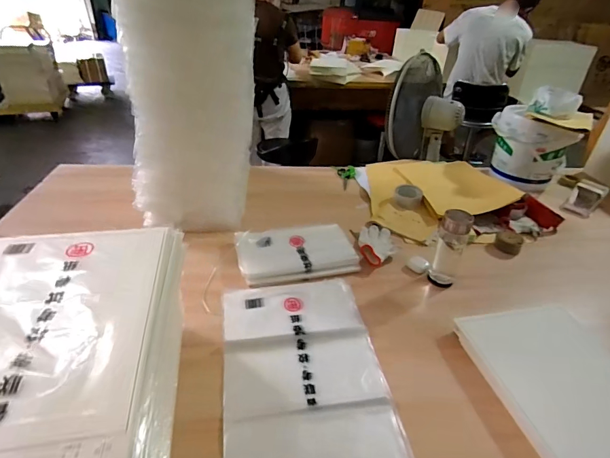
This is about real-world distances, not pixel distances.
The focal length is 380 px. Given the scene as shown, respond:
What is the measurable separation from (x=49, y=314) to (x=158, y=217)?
1.996 feet

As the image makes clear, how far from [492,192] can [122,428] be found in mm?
1122

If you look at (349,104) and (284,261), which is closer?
(284,261)

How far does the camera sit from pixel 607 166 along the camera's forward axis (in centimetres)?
139.0

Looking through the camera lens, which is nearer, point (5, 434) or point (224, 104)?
point (5, 434)

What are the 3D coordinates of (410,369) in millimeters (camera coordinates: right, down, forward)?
(207, 274, 748)

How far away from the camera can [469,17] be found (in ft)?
7.473

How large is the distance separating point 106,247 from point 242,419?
0.354m

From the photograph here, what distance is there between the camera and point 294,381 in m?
0.697

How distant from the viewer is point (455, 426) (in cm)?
61.6

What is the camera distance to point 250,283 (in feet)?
2.975

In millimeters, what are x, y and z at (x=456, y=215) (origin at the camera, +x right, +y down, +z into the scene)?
(353, -31, 890)

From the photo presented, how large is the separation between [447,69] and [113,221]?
7.185 ft

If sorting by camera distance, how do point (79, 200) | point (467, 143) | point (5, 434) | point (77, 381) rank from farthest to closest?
point (467, 143) > point (79, 200) > point (77, 381) > point (5, 434)

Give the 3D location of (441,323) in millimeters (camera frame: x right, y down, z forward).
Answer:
(305, 211, 852)

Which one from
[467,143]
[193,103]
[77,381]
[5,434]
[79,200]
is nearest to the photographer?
[5,434]

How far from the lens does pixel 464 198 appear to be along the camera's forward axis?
1.171 metres

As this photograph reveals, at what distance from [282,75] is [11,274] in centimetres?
198.8

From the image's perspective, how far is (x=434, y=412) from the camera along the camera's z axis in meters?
0.651

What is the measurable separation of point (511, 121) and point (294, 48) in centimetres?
134.9

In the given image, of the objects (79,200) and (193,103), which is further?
(79,200)

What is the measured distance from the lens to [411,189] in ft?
4.049

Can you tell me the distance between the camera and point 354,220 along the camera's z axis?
1162 mm
